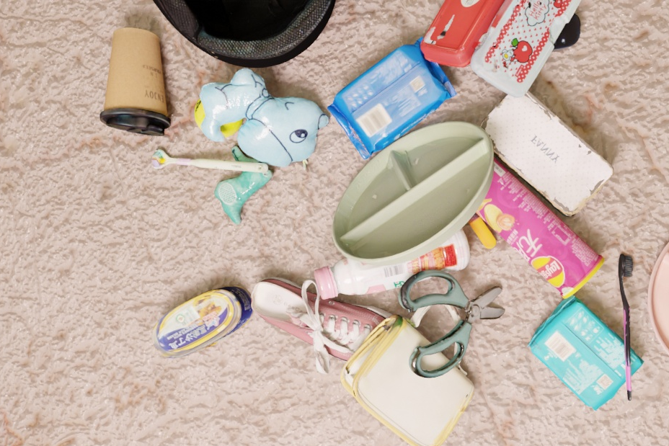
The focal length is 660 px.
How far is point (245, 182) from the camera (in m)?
0.920
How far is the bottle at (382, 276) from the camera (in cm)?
85.1
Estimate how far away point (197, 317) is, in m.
0.925
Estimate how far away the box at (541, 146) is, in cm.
84.0
